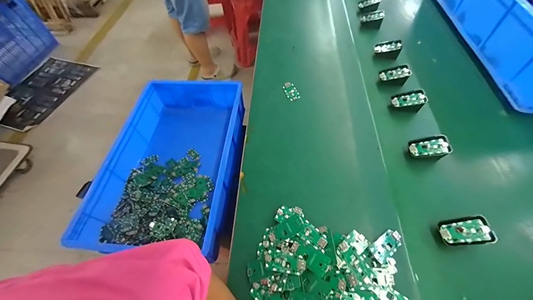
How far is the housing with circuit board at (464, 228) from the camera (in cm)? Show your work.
Endpoints: (438, 233), (490, 228)
Actual span ≈ 8.5 cm
Apparent span = √((490 - 438)² + (233 - 228)²) = 52 px
Focal length ≈ 230 px
Depth = focal length × actual span / apparent span = 230 × 8.5 / 52 = 37.6 cm
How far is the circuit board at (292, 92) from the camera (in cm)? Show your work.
Endpoints: (284, 83), (296, 100)
Actual span ≈ 5.4 cm
Apparent span = √((296 - 284)² + (100 - 83)²) = 21 px
Depth = focal length × actual span / apparent span = 230 × 5.4 / 21 = 59.1 cm
